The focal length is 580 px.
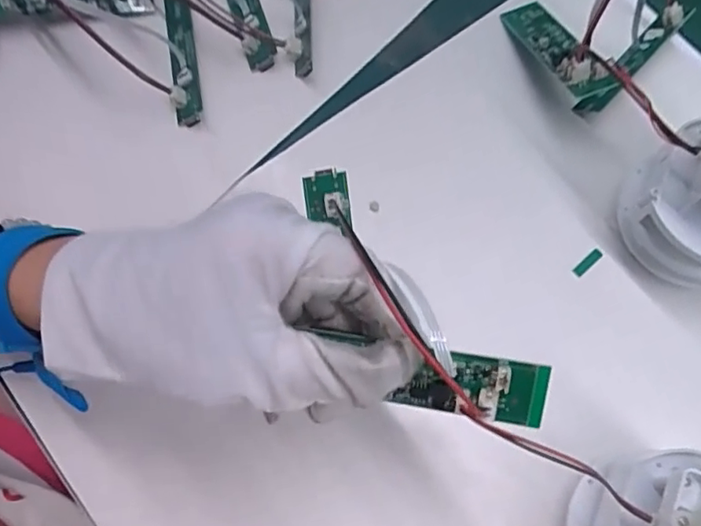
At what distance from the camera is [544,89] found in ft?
1.102

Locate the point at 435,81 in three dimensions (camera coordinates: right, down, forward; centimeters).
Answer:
(4.6, -9.6, 33.2)

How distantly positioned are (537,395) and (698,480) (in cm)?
7.6

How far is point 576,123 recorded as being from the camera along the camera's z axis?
0.322 metres

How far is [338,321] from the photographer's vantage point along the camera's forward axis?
0.627 ft

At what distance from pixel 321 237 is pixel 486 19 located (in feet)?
0.734

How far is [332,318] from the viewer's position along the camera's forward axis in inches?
7.51

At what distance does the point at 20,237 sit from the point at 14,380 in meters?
0.085

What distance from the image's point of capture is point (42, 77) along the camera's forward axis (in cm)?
32.6

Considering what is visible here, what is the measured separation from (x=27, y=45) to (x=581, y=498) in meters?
0.352

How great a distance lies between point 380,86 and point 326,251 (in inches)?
6.78

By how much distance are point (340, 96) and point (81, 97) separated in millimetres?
141

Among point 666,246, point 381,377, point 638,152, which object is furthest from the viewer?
point 638,152

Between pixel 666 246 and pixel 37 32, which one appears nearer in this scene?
pixel 666 246

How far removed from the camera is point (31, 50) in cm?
32.4

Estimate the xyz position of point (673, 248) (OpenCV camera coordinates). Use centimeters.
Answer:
(14.5, -0.5, 26.4)

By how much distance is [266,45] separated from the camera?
313mm

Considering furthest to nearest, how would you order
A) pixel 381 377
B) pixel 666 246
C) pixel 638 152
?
pixel 638 152
pixel 666 246
pixel 381 377

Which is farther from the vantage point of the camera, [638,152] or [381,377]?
[638,152]

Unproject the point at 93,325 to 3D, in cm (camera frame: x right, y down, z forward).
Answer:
(-8.1, 2.0, 18.0)

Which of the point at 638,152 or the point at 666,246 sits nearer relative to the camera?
the point at 666,246

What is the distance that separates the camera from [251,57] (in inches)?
12.72

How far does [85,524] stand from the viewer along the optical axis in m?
0.376
